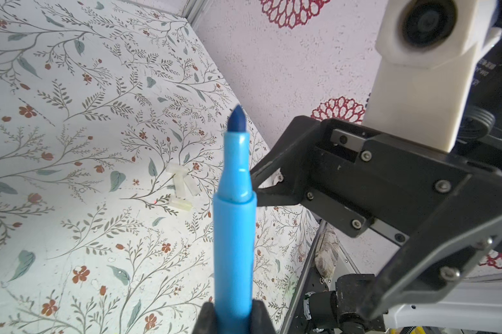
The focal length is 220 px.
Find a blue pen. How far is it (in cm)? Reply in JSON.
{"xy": [234, 203], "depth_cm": 6.7}
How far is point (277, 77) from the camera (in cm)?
62.7
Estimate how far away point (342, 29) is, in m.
0.519
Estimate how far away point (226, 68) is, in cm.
68.8
